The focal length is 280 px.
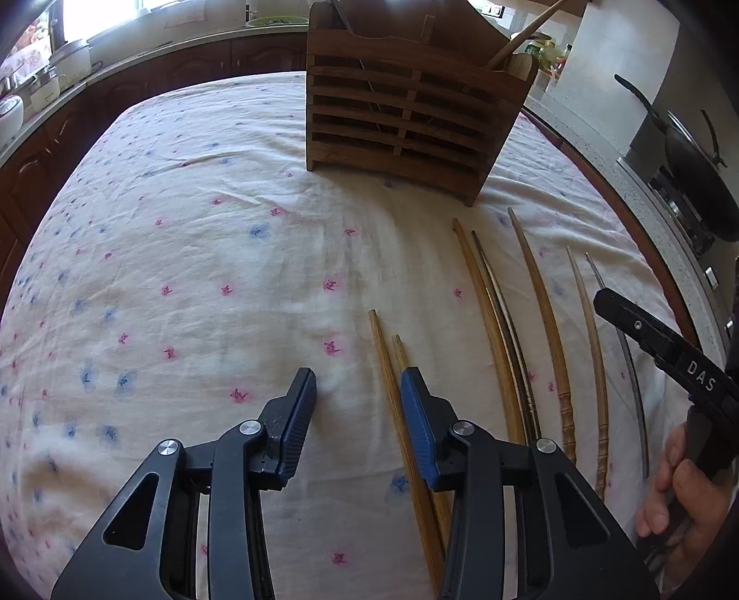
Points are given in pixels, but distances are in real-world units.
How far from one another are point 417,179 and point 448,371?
0.15 metres

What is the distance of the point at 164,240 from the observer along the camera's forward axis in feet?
0.50

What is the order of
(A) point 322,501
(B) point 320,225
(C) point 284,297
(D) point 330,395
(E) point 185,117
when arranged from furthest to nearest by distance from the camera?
(E) point 185,117 > (B) point 320,225 > (C) point 284,297 > (D) point 330,395 > (A) point 322,501

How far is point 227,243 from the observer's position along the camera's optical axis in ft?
0.52

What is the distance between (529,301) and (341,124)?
0.582 ft

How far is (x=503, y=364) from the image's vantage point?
0.453ft

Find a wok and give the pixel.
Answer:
[693, 162]

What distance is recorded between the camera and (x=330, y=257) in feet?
0.53

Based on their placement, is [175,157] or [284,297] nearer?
[284,297]

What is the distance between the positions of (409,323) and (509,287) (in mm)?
80

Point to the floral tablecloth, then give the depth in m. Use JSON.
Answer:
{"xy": [185, 277], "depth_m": 0.142}

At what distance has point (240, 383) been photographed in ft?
0.39

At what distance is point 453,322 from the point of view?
150mm

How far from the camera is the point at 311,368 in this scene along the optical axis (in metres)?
0.13

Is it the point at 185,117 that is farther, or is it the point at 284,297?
the point at 185,117

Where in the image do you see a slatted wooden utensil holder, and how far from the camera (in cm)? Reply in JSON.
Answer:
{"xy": [411, 116], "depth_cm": 15.9}

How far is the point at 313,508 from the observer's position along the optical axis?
95 millimetres

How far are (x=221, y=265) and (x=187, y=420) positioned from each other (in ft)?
0.28

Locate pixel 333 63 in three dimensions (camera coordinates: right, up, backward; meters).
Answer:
(-0.014, 0.151, -0.132)

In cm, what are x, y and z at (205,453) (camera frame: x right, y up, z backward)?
(-4.6, -4.6, -7.0)
